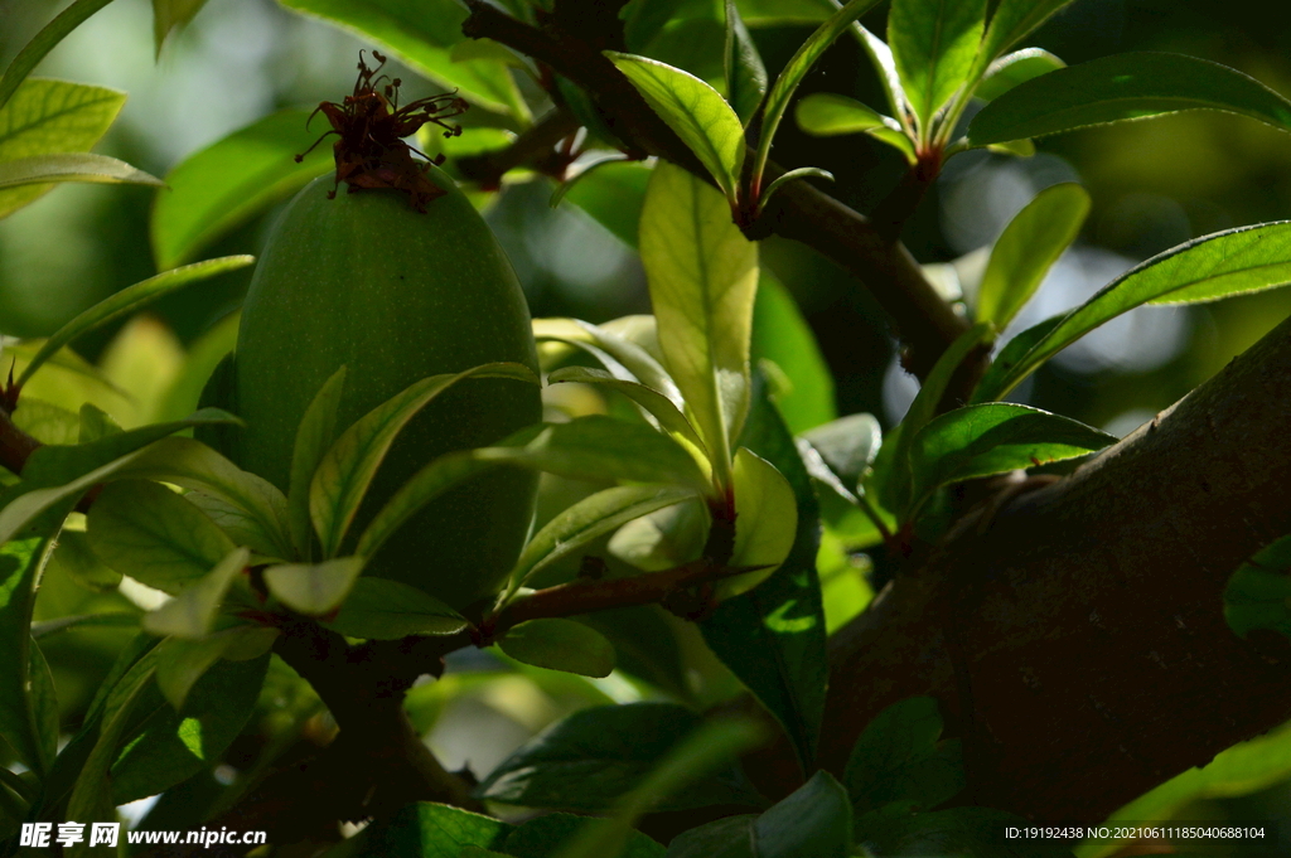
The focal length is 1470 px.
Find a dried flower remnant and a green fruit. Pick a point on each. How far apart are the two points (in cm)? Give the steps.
Dried flower remnant: at (385, 136), depth ≈ 27.1 cm
Green fruit: at (388, 345), depth ≈ 24.9 cm
Offset in the image plane ≈ 4.0 cm
Depth offset = 27.1 − 24.9 = 2.2 cm
Total distance = √(offset in the image plane² + depth offset²) = √(4.0² + 2.2²) = 4.6 cm
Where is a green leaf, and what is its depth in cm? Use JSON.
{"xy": [782, 602], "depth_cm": 28.0}
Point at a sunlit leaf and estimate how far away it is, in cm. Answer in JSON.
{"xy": [700, 303], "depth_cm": 27.2}
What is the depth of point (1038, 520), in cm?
26.8
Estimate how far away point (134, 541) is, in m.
0.232
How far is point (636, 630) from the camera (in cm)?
32.9
